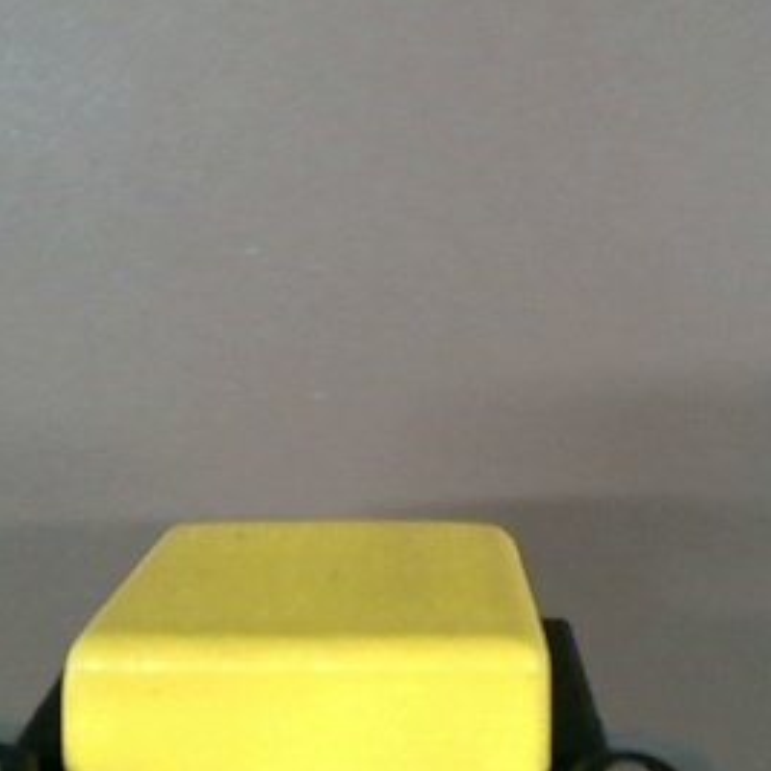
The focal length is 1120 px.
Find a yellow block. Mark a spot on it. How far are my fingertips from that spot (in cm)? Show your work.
Where the fingertips would meet: at (340, 679), depth ≈ 16.4 cm
Yellow block: at (307, 703), depth ≈ 11.2 cm
Forward = object depth − fingertip depth = 11.2 − 16.4 = -5.2 cm
Right of the fingertips ≈ 0.0 cm
Down from the fingertips ≈ -1.7 cm
Total distance = √(forward² + right² + down²) = √((-5.2)² + 0.0² + (-1.7)²) = 5.5 cm
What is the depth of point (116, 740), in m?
0.11
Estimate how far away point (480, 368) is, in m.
0.22
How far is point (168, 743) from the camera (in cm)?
11.2
